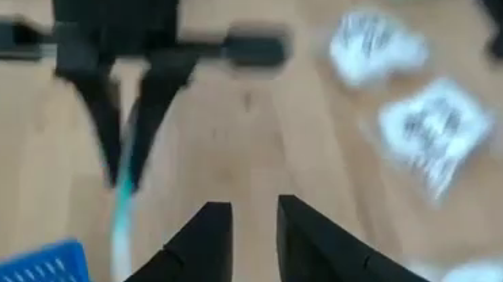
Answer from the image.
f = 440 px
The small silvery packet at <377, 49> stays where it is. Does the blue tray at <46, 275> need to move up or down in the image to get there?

Up

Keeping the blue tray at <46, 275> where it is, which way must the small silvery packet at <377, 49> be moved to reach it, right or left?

Left

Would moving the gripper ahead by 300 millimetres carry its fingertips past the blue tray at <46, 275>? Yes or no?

Yes

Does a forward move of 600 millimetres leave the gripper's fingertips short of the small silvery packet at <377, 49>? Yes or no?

No

